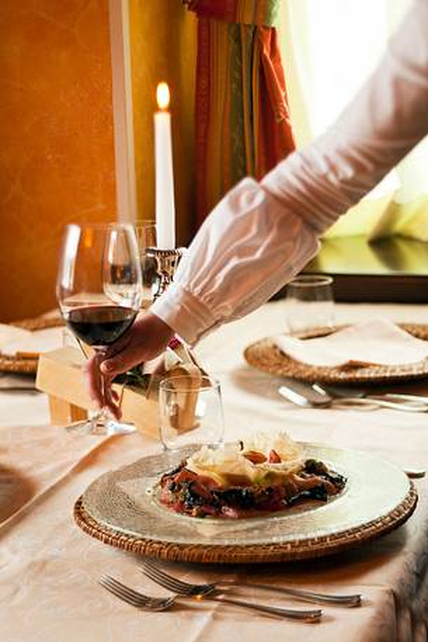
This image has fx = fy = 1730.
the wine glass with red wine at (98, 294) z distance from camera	6 feet
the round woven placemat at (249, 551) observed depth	5 feet
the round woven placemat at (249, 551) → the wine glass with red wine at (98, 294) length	1 foot
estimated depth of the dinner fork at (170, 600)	5 feet
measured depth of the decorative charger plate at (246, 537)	5 feet
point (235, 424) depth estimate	7 feet
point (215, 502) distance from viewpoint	6 feet
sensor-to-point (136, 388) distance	7 feet
